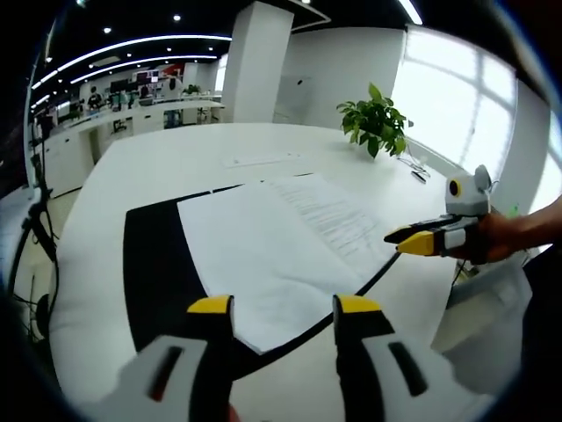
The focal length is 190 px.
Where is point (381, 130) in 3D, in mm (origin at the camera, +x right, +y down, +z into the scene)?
(466, -382, 732)

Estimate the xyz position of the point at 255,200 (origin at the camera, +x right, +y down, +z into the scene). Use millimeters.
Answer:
(-54, -19, 351)

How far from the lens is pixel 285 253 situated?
0.260m

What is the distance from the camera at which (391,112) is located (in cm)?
71.6

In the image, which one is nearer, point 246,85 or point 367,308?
point 367,308

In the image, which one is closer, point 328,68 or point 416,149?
point 416,149

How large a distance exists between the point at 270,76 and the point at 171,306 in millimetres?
3144

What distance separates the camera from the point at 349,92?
2.271 m

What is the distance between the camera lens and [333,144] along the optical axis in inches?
36.32

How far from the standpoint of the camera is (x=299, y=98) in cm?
294.2

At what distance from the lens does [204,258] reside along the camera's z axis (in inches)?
9.08

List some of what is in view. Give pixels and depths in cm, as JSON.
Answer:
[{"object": "blank page", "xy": [255, 255], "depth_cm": 25.0}]

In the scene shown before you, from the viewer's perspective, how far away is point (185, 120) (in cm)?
387.8

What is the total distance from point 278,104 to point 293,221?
3.741 m

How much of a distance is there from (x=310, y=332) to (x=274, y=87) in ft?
10.574

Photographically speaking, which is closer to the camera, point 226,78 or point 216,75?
point 226,78

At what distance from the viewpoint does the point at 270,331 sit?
0.549 ft

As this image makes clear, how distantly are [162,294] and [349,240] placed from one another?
0.292 metres
